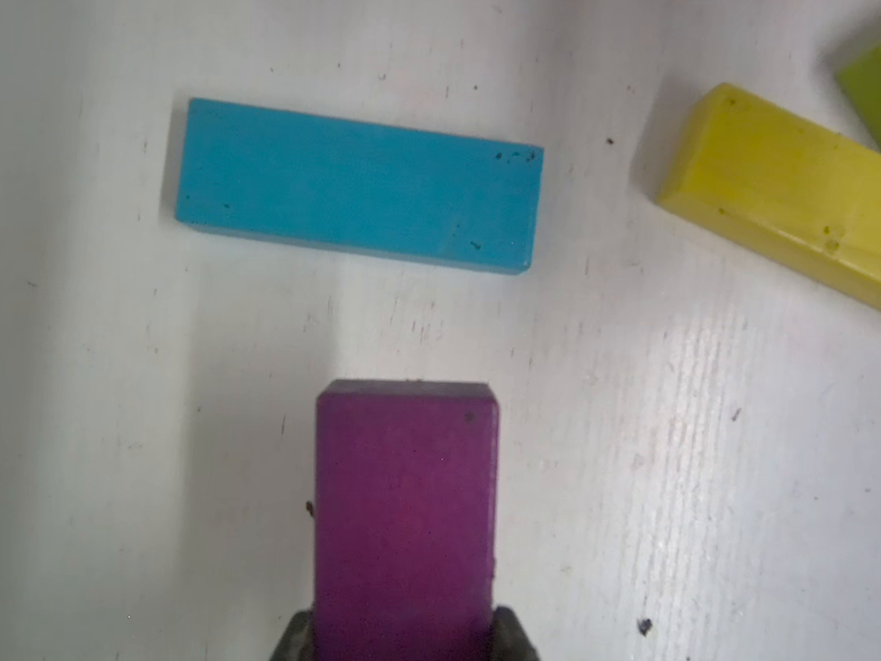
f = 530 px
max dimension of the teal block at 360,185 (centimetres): 9
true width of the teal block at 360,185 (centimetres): 3
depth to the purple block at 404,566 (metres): 0.08
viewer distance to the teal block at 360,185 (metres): 0.13
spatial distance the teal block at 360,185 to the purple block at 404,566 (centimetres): 8
